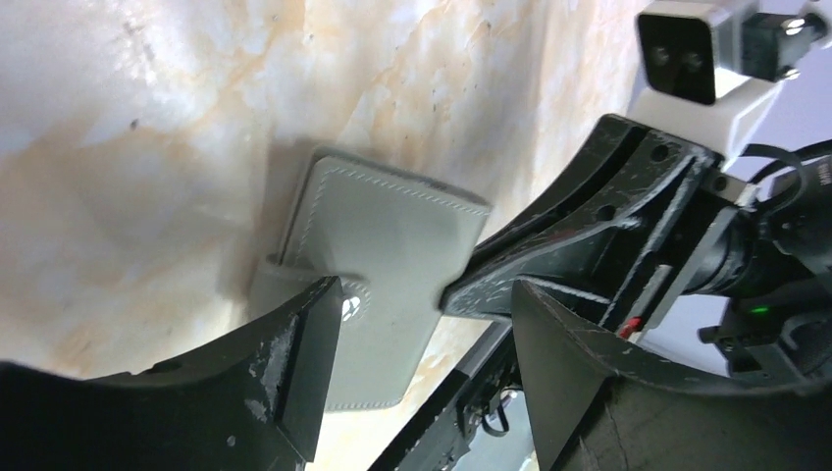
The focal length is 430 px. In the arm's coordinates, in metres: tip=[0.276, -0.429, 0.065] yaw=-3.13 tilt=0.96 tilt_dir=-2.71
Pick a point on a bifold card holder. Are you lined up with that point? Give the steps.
Bifold card holder: pixel (386, 230)
Where the gripper would land if it went straight down: (379, 270)
Offset right in the image ≈ 0.003 m
Offset up in the image ≈ 0.016 m
Image right, in the arm's axes = (cos(yaw), sin(yaw)) = (cos(-3.13), sin(-3.13)) = (-1.000, -0.012)
Image up, in the arm's axes = (-sin(yaw), cos(yaw)) = (0.012, -1.000)
Move = offset right · image right + offset up · image up = 0.003 · (-1.000, -0.012) + 0.016 · (0.012, -1.000) = (-0.003, -0.016) m
New position = tip + move = (0.276, -0.429) + (-0.003, -0.016) = (0.273, -0.445) m
Distance to move = √((-0.003)² + (-0.016)²) = 0.016 m
Lined up (within 0.02 m)? 0.016 < 0.02, so yes
